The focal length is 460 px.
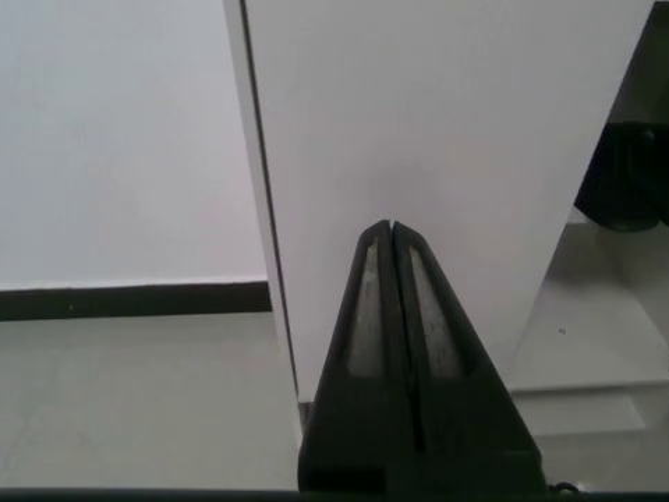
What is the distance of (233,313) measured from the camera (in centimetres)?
86.6

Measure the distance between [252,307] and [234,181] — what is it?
260 mm

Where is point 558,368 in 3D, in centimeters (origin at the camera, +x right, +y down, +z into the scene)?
(30.0, 15.8, 59.9)

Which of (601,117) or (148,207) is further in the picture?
(148,207)

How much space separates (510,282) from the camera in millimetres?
441

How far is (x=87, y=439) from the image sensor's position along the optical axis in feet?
2.309

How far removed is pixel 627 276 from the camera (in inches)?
27.42

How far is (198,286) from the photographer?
32.38 inches

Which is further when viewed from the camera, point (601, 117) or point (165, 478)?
point (165, 478)

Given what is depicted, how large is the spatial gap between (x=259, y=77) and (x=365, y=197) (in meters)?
0.121

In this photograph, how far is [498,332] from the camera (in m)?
0.491

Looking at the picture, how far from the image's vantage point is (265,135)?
1.076 feet

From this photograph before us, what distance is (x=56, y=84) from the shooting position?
60.3 centimetres

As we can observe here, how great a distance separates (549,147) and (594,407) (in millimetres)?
524

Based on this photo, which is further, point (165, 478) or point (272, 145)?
point (165, 478)

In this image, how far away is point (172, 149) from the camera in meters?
0.664

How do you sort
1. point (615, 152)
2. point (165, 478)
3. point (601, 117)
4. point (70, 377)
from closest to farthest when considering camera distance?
point (601, 117), point (615, 152), point (165, 478), point (70, 377)

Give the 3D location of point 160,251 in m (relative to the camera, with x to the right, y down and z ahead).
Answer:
(-0.290, 0.001, 0.783)

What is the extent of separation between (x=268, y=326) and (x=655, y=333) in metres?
0.612

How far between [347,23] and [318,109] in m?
0.058

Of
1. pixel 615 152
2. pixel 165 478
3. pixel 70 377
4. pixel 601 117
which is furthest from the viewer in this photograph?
pixel 70 377

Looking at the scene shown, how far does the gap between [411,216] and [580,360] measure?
1.288ft

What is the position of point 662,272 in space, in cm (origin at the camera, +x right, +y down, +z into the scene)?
(45.6, 3.0, 61.5)
